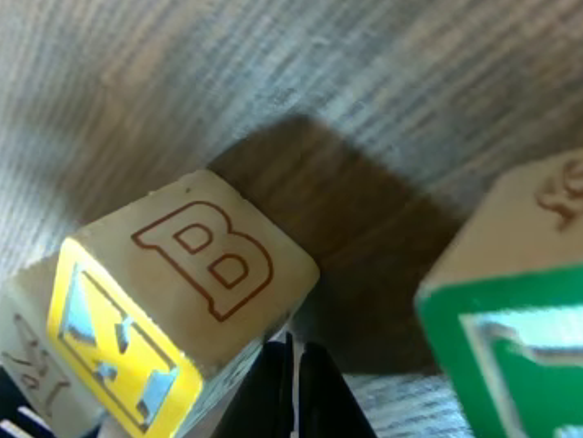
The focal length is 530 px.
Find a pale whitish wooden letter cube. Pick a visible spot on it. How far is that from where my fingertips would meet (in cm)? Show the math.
Where the fingertips would meet: at (294, 366), depth ≈ 9.5 cm
Pale whitish wooden letter cube: at (186, 278), depth ≈ 7.7 cm
Ahead = object depth − fingertip depth = 7.7 − 9.5 = -1.8 cm
Right of the fingertips ≈ -1.6 cm
Down from the fingertips ≈ -1.9 cm
Straight-line distance = √(ahead² + right² + down²) = √((-1.8)² + (-1.6)² + (-1.9)²) = 3.1 cm
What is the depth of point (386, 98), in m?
0.07
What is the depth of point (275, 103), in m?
0.08
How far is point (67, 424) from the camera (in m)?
0.10
